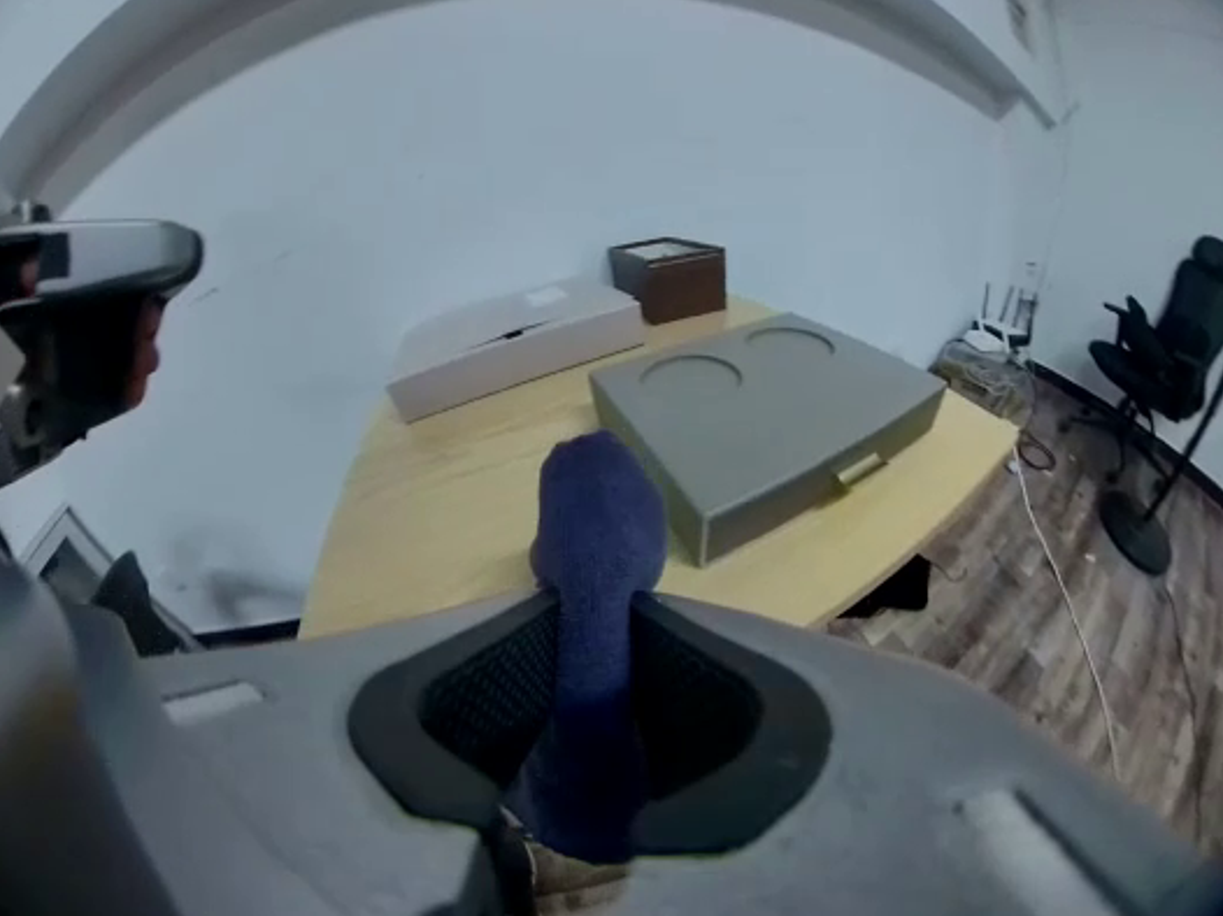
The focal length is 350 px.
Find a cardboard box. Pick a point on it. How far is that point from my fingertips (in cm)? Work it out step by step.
Where the fingertips would meet: at (578, 587), depth ≈ 10.7 cm
Cardboard box: at (484, 347), depth ≈ 38.7 cm
Forward = object depth - fingertip depth = 38.7 - 10.7 = 28.0 cm
Right of the fingertips ≈ -12.5 cm
Down from the fingertips ≈ -13.8 cm
Distance = sqrt(forward^2 + right^2 + down^2) = sqrt(28.0^2 + (-12.5)^2 + (-13.8)^2) = 33.6 cm
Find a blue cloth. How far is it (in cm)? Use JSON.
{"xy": [598, 549], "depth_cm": 10.1}
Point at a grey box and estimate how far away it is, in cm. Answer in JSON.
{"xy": [770, 417], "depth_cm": 22.2}
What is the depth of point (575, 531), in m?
0.103
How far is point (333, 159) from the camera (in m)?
0.393
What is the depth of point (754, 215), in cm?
65.6
